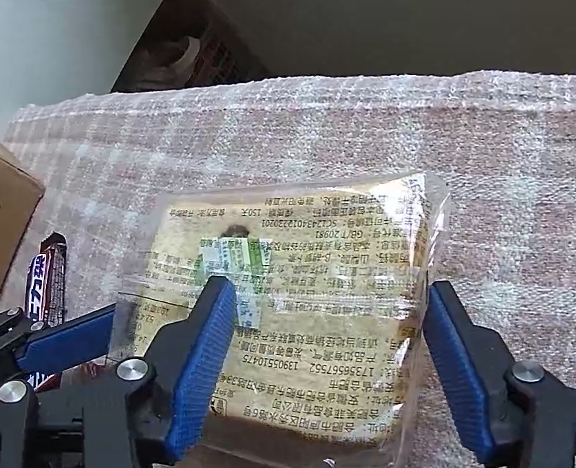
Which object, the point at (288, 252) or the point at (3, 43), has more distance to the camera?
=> the point at (3, 43)
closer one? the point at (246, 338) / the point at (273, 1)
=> the point at (246, 338)
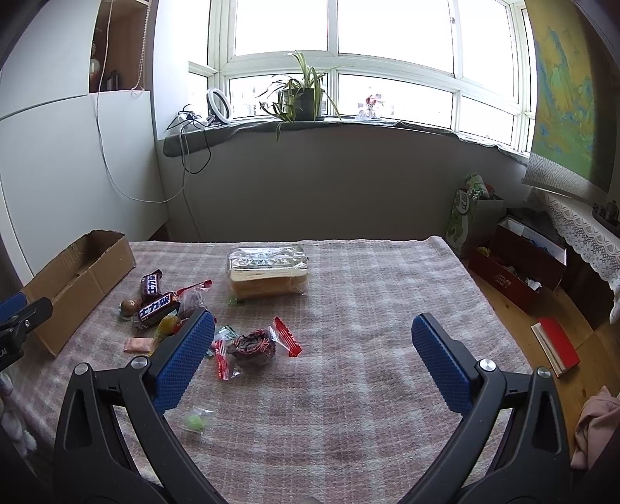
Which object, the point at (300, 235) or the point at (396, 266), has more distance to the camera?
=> the point at (300, 235)
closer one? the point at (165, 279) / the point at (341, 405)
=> the point at (341, 405)
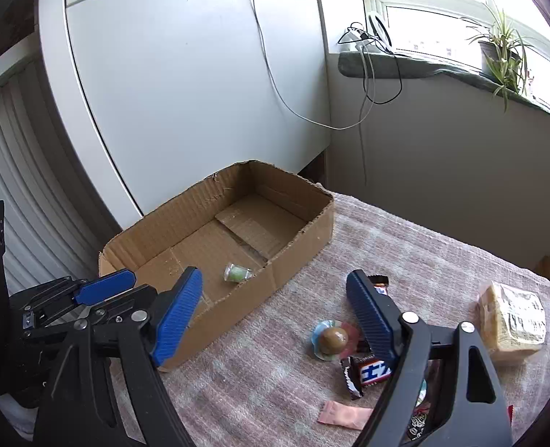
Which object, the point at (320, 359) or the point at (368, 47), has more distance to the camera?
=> the point at (368, 47)
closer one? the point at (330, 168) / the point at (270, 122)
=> the point at (270, 122)
